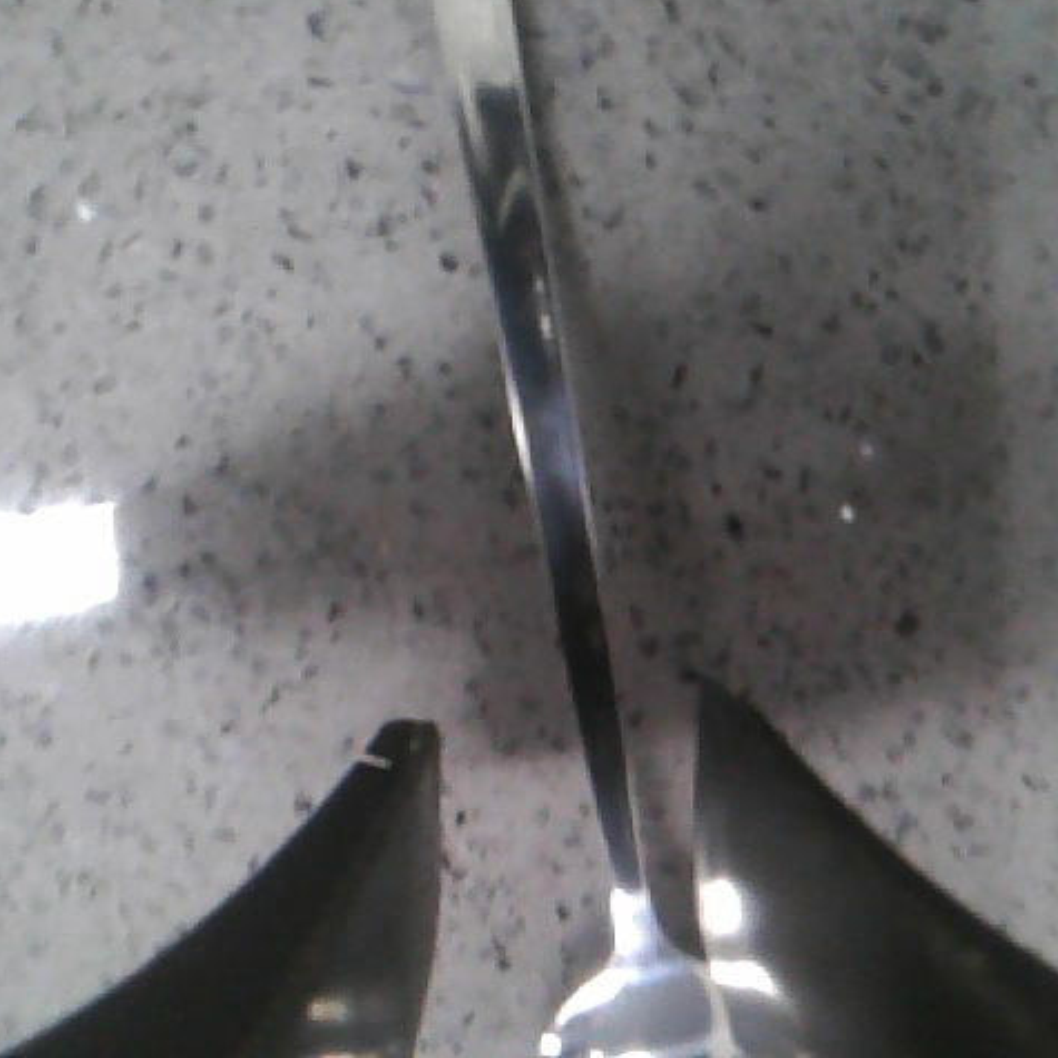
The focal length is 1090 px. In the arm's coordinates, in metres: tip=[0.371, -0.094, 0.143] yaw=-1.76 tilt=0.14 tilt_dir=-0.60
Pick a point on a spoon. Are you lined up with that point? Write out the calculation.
Spoon: pixel (653, 1003)
Going straight down, the gripper lands at: (566, 690)
Offset right in the image ≈ 0.012 m
Offset up in the image ≈ -0.050 m
Image right, in the arm's axes = (cos(yaw), sin(yaw)) = (cos(-1.76), sin(-1.76)) = (-0.188, -0.982)
Image up, in the arm's axes = (-sin(yaw), cos(yaw)) = (0.982, -0.188)
Move = offset right × image right + offset up × image up = 0.012 × (-0.188, -0.982) + (-0.050) × (0.982, -0.188) = (-0.051, -0.002) m
Goal = tip + move = (0.371, -0.094) + (-0.051, -0.002) = (0.320, -0.096) m
Length of the move = √((-0.051)² + (-0.002)²) = 0.051 m
Lined up (within 0.02 m)? 0.051 ≥ 0.02, so no
